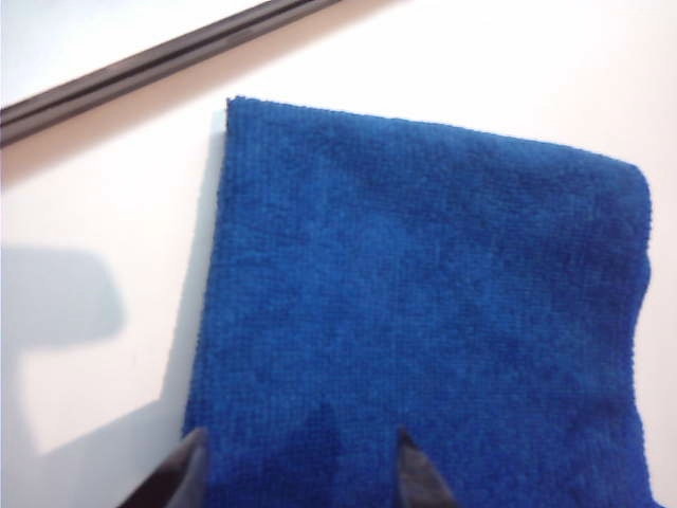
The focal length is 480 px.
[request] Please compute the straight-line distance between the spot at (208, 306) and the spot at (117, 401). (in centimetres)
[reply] 3.7
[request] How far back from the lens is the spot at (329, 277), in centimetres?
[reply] 14.1
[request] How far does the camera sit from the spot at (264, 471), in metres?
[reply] 0.123
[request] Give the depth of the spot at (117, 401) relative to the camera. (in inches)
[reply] 5.1
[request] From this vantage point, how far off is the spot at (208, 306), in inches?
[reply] 4.9
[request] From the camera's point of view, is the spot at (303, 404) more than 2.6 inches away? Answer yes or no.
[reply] Yes.
